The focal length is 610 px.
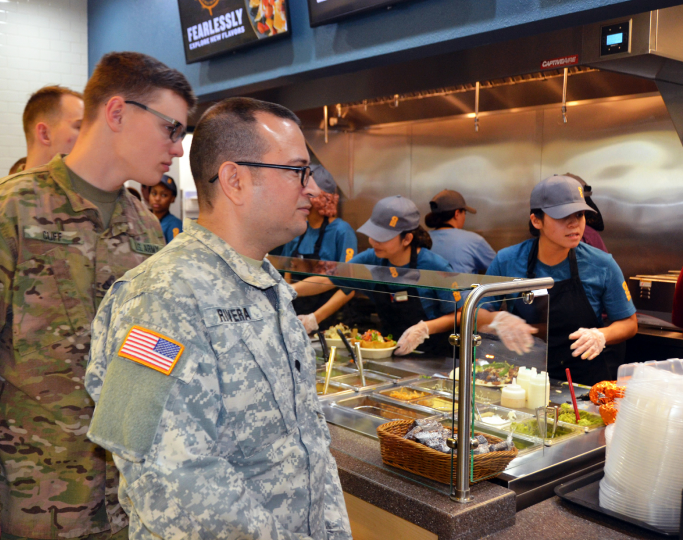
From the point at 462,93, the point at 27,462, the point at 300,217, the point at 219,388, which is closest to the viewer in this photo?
the point at 219,388

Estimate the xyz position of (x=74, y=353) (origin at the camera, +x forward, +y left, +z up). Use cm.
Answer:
(162, 70, -22)

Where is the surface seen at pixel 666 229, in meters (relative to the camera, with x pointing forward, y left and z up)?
(3.89, -2.07, 0.26)

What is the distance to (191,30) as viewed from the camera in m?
4.31

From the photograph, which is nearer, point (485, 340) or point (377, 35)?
point (485, 340)

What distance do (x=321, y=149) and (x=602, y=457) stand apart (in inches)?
155

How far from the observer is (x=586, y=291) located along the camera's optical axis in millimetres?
2778

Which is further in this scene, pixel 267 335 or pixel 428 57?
pixel 428 57

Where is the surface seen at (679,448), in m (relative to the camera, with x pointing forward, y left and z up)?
(1.43, -0.79, -0.42)

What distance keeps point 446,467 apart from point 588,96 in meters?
3.24

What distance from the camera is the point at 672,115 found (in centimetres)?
330

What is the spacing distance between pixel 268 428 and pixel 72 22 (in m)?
5.66

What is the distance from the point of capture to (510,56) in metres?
2.97

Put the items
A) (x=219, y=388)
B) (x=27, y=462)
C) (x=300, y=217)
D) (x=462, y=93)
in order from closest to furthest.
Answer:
1. (x=219, y=388)
2. (x=300, y=217)
3. (x=27, y=462)
4. (x=462, y=93)

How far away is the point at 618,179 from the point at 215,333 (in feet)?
12.1

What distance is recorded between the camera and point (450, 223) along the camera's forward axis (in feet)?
14.8

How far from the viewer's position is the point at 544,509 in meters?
1.62

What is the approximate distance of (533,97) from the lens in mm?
4203

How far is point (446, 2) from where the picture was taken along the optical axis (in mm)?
2902

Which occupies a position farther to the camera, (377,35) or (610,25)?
(377,35)

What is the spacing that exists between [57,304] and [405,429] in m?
1.02

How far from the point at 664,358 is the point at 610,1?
212 centimetres

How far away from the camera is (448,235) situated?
14.0ft
